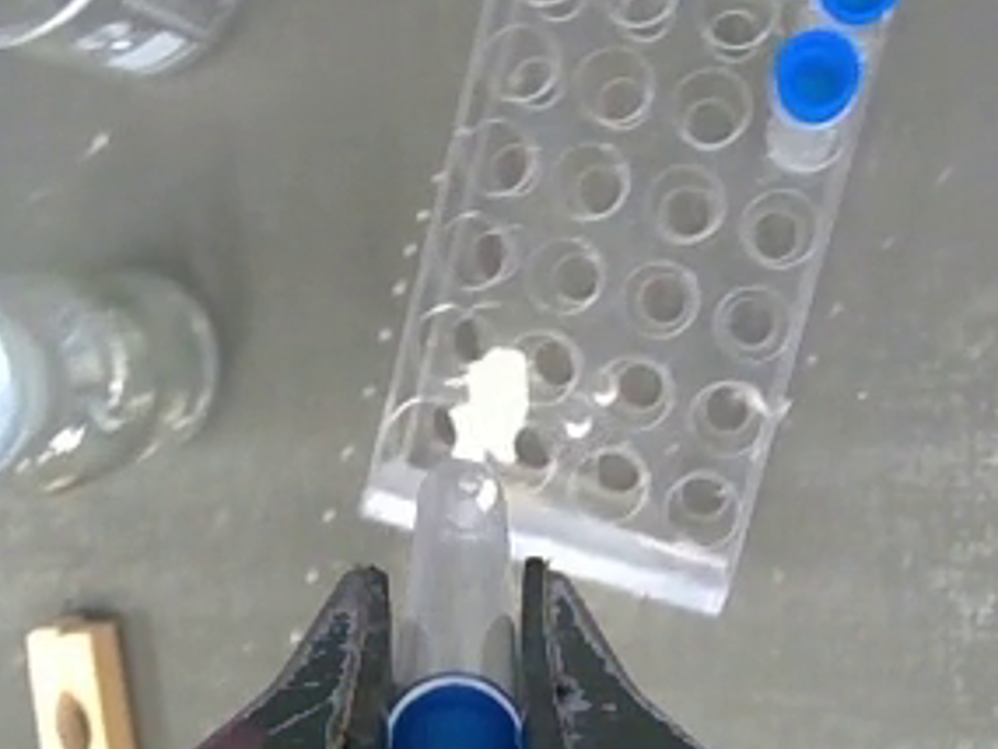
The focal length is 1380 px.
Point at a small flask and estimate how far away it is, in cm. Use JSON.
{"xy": [47, 383], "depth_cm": 24.1}
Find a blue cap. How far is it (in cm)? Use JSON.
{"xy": [456, 733], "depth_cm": 11.8}
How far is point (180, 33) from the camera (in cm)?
28.6
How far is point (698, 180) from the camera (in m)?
0.291
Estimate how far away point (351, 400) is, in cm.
31.4
